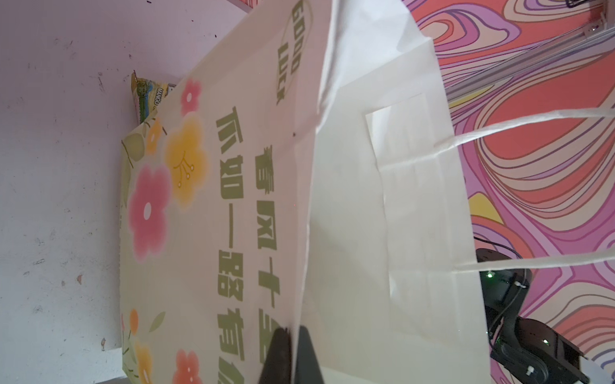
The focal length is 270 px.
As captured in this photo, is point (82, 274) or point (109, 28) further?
point (109, 28)

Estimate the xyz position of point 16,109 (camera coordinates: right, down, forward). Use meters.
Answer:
(-0.275, -0.073, 0.229)

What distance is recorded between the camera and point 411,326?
0.210 m

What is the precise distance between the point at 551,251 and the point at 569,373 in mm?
416

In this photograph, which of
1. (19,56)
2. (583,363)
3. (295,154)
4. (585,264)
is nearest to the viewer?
(295,154)

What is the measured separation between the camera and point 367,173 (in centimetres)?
21.5

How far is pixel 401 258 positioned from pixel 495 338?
0.302 m

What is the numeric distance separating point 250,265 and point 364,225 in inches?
5.26

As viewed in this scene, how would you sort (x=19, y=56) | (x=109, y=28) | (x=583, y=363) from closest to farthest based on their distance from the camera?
(x=19, y=56), (x=109, y=28), (x=583, y=363)

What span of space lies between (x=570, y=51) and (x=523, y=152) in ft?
0.744

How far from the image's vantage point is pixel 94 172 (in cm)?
26.4

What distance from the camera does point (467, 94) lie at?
833 mm

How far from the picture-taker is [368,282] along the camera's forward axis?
0.215m

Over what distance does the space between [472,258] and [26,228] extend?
1.229ft

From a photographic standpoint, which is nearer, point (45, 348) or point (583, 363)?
point (45, 348)

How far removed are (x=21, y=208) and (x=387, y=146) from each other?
12.71 inches

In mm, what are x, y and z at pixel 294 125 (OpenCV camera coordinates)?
(-5, -20, 87)

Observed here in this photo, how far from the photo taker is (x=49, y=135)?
0.242 metres

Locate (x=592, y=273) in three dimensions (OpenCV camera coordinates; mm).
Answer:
(607, 163, 625)

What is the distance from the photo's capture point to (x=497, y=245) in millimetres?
747

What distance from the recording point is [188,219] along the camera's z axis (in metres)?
0.143

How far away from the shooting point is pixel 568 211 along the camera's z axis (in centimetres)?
66.4

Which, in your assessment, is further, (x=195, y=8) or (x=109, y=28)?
(x=195, y=8)
